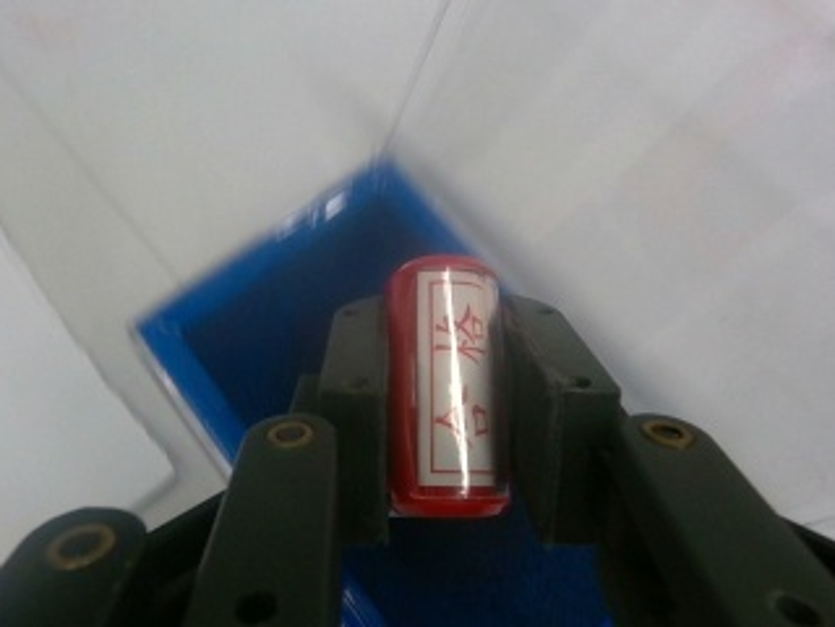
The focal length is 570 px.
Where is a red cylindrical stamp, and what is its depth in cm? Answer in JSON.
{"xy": [442, 291], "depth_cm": 9.6}
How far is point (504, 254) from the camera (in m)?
0.169
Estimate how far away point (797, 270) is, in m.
0.171
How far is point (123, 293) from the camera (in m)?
0.162
